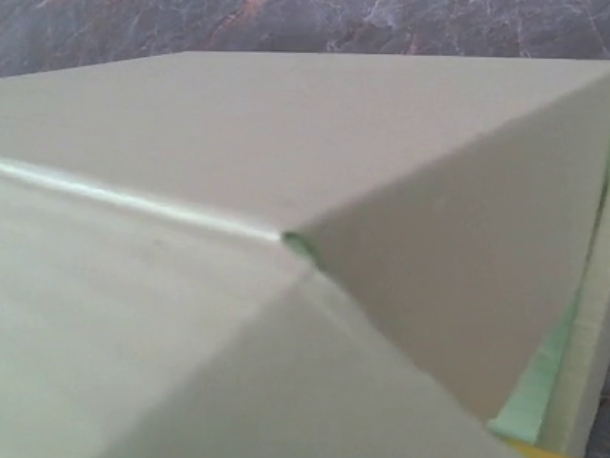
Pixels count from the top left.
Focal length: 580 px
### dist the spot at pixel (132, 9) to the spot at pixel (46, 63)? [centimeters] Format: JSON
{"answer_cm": 7.4}

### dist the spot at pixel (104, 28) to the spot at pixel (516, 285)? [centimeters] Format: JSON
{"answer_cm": 28.4}

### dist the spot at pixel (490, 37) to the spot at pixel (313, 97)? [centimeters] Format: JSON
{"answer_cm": 9.2}

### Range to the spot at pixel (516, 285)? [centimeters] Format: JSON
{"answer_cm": 9.1}

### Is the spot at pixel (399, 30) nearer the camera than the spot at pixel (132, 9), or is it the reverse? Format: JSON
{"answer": "spot at pixel (399, 30)"}

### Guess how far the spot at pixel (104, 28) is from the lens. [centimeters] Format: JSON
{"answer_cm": 31.3}

